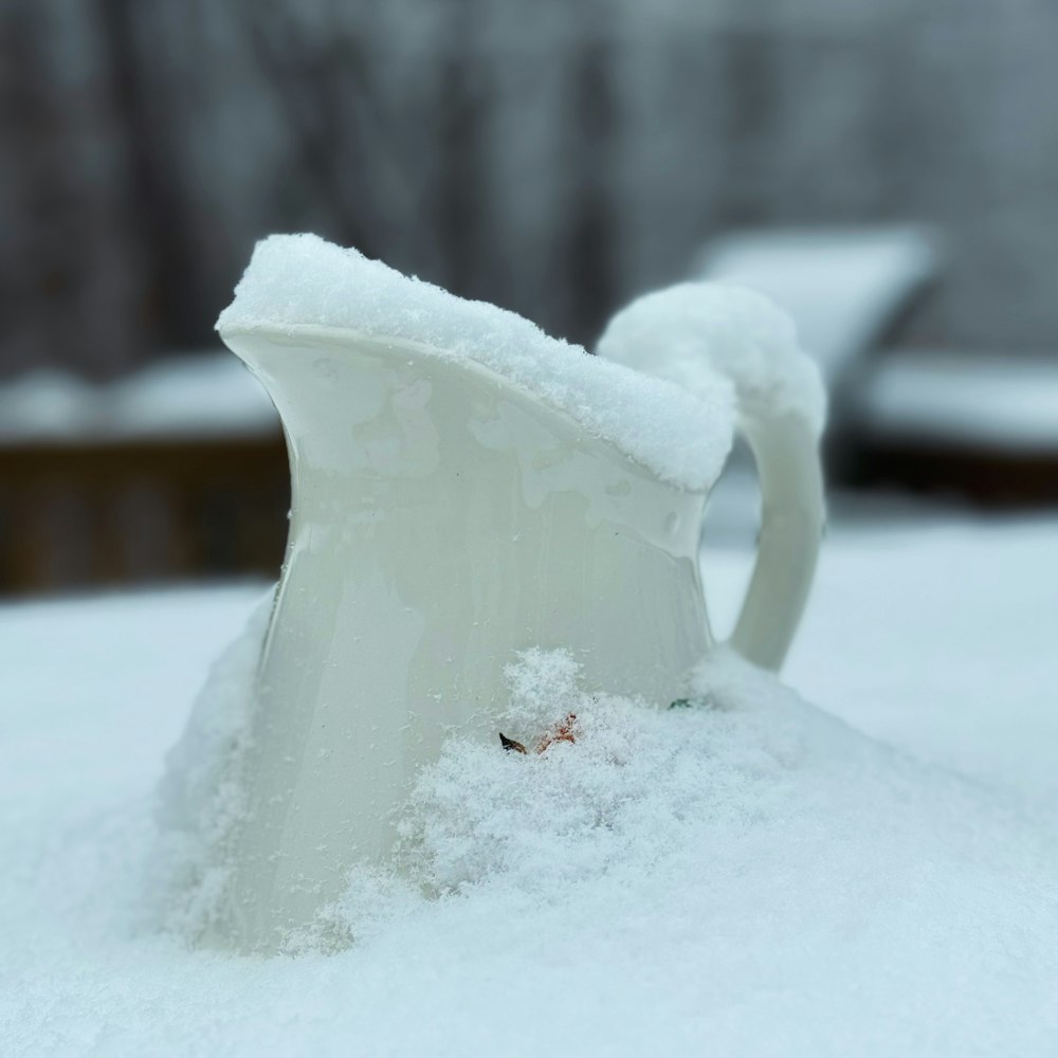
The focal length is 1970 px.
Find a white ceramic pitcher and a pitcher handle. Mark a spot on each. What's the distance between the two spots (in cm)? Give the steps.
White ceramic pitcher: at (459, 586), depth ≈ 52.8 cm
Pitcher handle: at (763, 419), depth ≈ 61.5 cm
Offset across the image ≈ 10.4 cm
Depth offset = 61.5 - 52.8 = 8.7 cm
Total distance = √(offset across the image² + depth offset²) = √(10.4² + 8.7²) = 13.6 cm
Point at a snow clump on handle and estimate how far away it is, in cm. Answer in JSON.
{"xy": [719, 348], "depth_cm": 59.2}
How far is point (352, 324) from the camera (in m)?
0.512
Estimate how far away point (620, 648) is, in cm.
53.7
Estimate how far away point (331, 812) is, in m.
0.527
